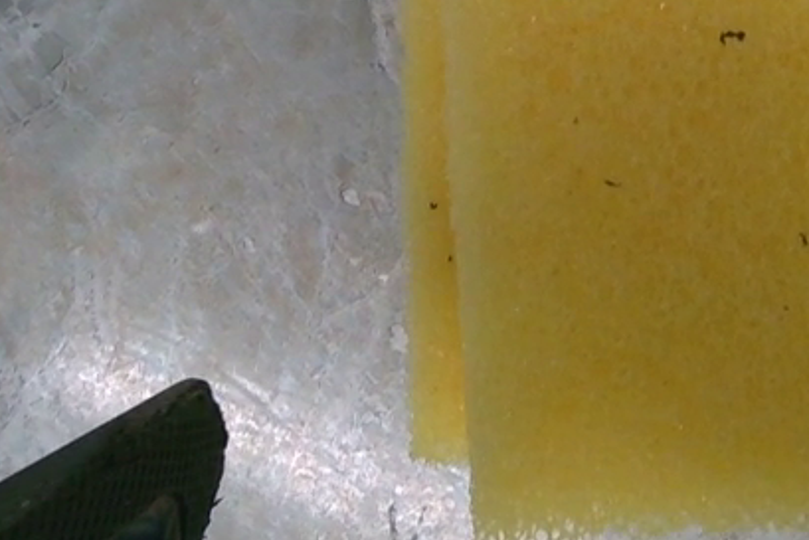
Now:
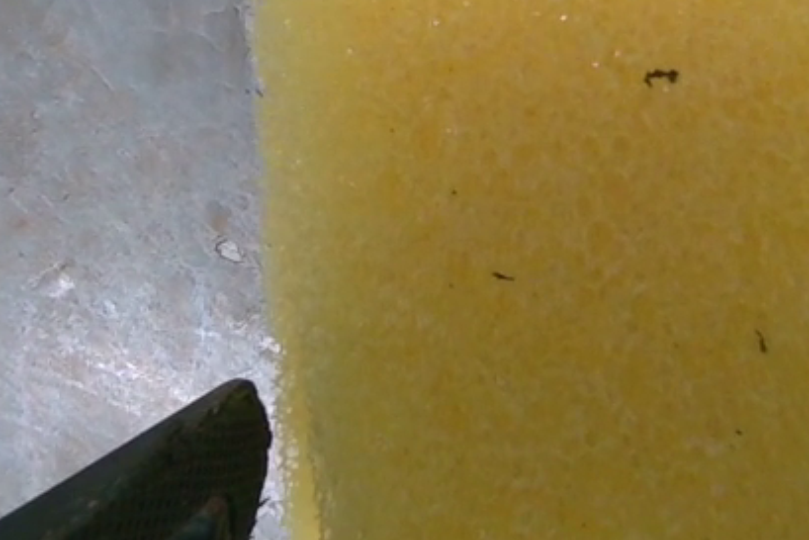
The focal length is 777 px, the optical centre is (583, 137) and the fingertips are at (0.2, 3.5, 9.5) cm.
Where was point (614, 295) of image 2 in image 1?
[694, 199]
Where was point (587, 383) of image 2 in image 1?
[672, 267]
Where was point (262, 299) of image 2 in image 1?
[376, 237]
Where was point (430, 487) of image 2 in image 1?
[550, 347]
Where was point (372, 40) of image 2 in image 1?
[519, 6]
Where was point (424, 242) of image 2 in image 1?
[553, 157]
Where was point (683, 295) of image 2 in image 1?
[746, 200]
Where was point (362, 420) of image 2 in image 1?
[502, 292]
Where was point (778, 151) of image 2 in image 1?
out of view
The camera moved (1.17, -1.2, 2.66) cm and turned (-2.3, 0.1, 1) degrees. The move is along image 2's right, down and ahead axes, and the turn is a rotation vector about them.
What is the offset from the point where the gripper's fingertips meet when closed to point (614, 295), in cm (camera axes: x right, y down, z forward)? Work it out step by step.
Same point in image 1: (694, 199)
Lens distortion: small
With the camera's turn undone = (694, 199) rotated by (2.3, -0.1, -1) degrees = (693, 166)
Parallax in y = 166 - 295 = -129 px
Pixels from centre = 166 - 137 = 29 px
Depth = (focal length × move down - pixels from centre × move ahead) / parallax = (777 × (-1.2) - 29 × 2.66) / (-129) = (-932.4 - 77.14) / (-129) = -1009.54 / (-129) = 7.8 cm
Right of the camera = (x - centre x) × depth / focal length = (614 - 583) × 7.8 / 777 = 0.3 cm
Down from the camera = (y - centre y) × depth / focal length = (295 - 137) × 7.8 / 777 = 1.6 cm
Offset = (right, down, depth) - fingertips = (0.3, 1.6, 7.8) - (0.2, 3.5, 9.5) = (0.1, -1.9, -1.7) cm
Between the fingers? no
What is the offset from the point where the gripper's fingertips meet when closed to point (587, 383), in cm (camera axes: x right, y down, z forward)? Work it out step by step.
Same point in image 1: (672, 267)
Lens distortion: small
With the camera's turn undone = (672, 267) rotated by (2.3, -0.1, -1) degrees = (672, 234)
Parallax in y = 234 - 383 = -149 px
Pixels from centre = 234 - 137 = 97 px
Depth = (focal length × move down - pixels from centre × move ahead) / parallax = (777 × (-1.2) - 97 × 2.66) / (-149) = (-932.4 - 258.02) / (-149) = -1190.42 / (-149) = 8.0 cm
Right of the camera = (x - centre x) × depth / focal length = (587 - 583) × 8.0 / 777 = 0.0 cm
Down from the camera = (y - centre y) × depth / focal length = (383 - 137) × 8.0 / 777 = 2.5 cm
Offset = (right, down, depth) - fingertips = (0.0, 2.5, 8.0) - (0.2, 3.5, 9.5) = (-0.2, -1.0, -1.5) cm
Between the fingers? maybe
